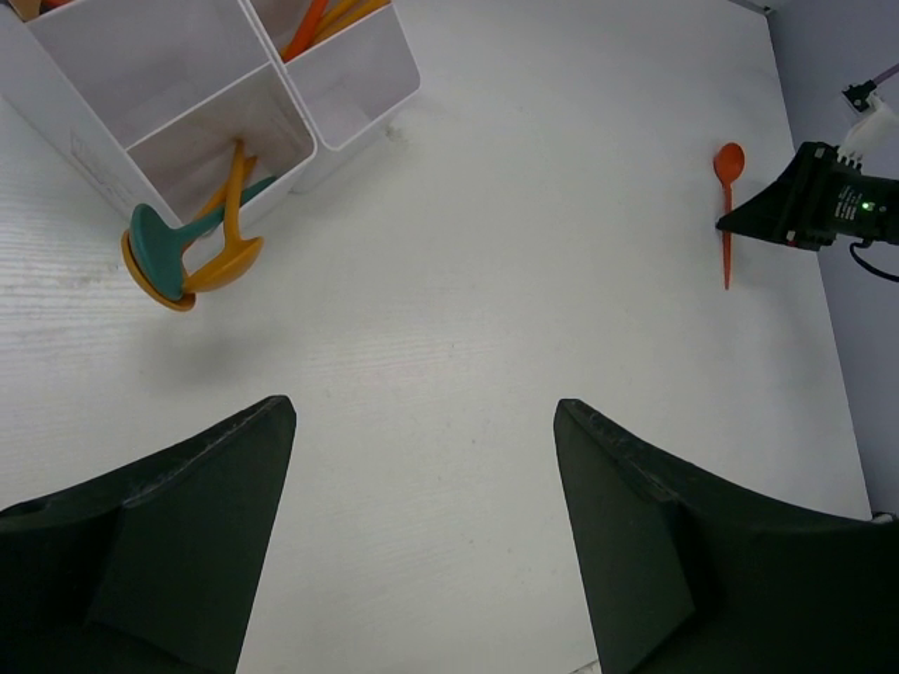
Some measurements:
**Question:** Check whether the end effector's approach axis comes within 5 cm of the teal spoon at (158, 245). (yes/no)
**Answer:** no

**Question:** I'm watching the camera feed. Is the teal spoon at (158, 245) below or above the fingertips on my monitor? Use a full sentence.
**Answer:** The teal spoon at (158, 245) appears above the fingertips in the frame.

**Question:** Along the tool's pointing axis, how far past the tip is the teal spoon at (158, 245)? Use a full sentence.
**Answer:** Depth-wise, along the approach, the teal spoon at (158, 245) lies in front of the fingers by 9.1 cm.

